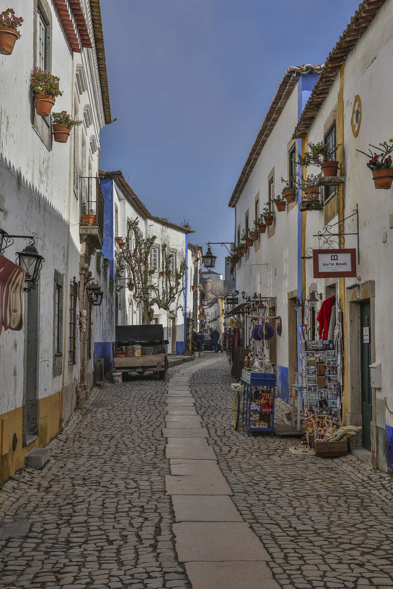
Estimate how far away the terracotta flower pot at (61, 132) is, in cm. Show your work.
Edge pixels: (61, 123), (61, 143)
Real size ≈ 27.8 cm
Size in the image = 143 − 123 = 20 px
Focal length ≈ 660 px
Depth = focal length × real size ÷ size in the image = 660 × 27.8 ÷ 20 = 917.4 cm
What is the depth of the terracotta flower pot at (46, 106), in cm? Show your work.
Edge pixels: (45, 94), (45, 117)
Real size ≈ 27.1 cm
Size in the image = 117 − 94 = 23 px
Depth = focal length × real size ÷ size in the image = 660 × 27.1 ÷ 23 = 777.7 cm
